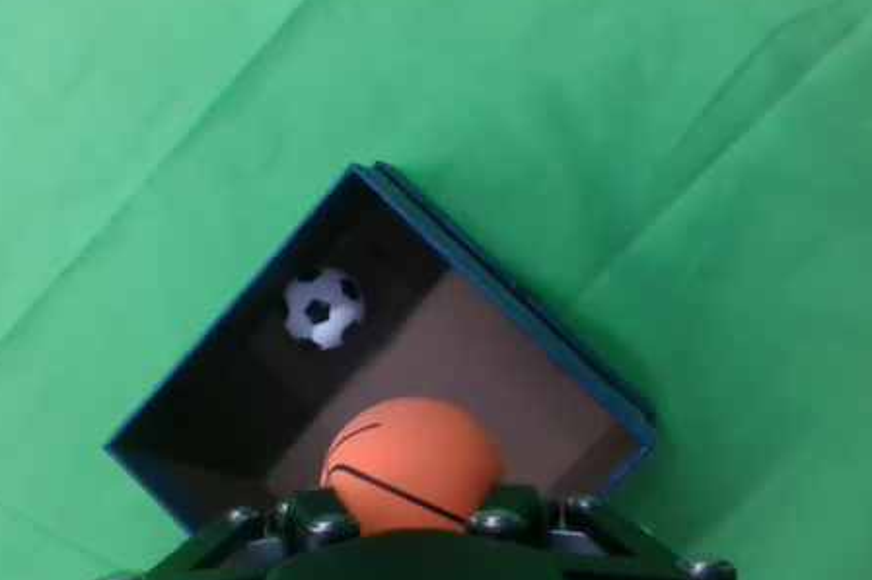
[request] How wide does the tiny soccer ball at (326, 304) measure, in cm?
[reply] Best guess: 3.2 cm.
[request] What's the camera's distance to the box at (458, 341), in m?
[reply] The camera is 0.384 m from the box at (458, 341).
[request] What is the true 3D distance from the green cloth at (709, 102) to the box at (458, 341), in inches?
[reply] Somewhere around 5.8 in.
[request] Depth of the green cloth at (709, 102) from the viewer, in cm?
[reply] Close to 36.9 cm.
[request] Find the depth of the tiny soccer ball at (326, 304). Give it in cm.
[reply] It's roughly 36.2 cm from the lens.
